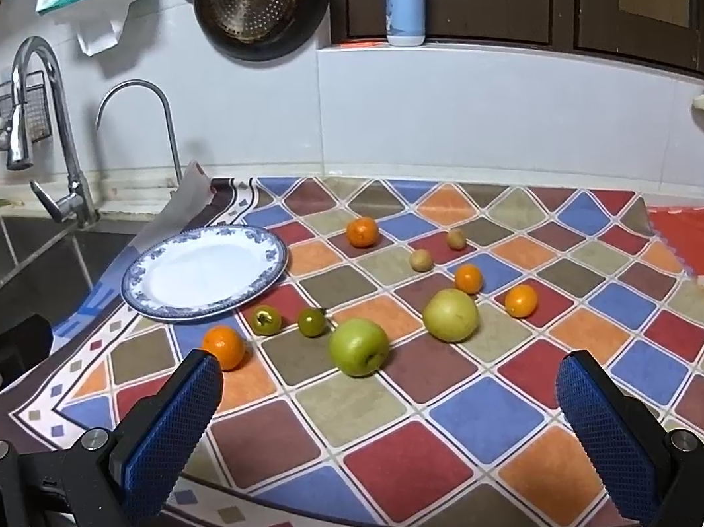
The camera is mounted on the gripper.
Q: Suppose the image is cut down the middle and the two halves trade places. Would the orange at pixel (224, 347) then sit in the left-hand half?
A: no
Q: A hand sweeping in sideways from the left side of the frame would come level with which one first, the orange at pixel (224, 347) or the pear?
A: the orange
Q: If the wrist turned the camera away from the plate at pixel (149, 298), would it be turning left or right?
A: right
